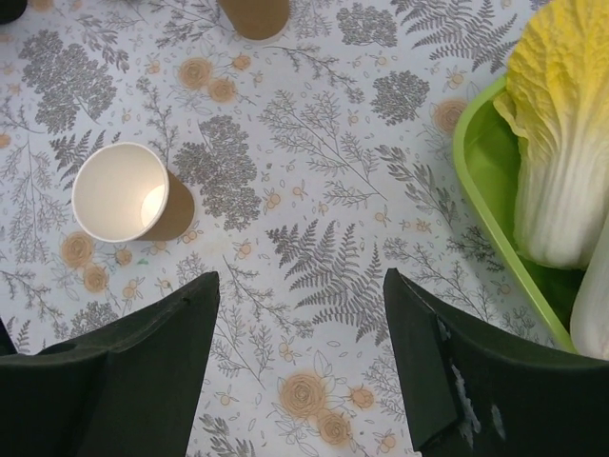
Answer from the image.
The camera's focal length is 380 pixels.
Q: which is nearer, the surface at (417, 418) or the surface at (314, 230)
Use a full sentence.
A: When the surface at (417, 418) and the surface at (314, 230) are compared by distance to the camera, the closer is the surface at (417, 418).
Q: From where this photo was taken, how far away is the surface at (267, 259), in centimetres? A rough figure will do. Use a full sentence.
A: The camera's distance to the surface at (267, 259) comes out to 38 cm.
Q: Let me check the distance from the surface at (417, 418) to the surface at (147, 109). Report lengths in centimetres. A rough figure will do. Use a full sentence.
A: From the surface at (417, 418) to the surface at (147, 109) it is 43 cm.
